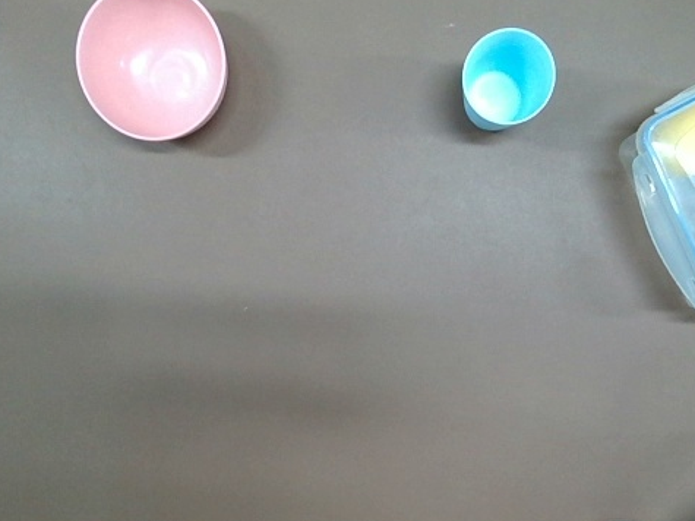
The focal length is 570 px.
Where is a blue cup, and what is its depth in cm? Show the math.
Location: (509, 72)
Endpoints: (509, 28), (509, 126)
Span in pixels = 126 - 28 = 98 px
True span ~ 9.1 cm
Depth = focal length * true span / span in pixels = 570 * 9.1 / 98 = 52.9 cm
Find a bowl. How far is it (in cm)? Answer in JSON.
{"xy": [152, 69], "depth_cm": 53.7}
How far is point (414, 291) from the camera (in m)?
0.576
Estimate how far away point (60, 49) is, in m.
0.548
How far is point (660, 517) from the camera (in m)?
0.610
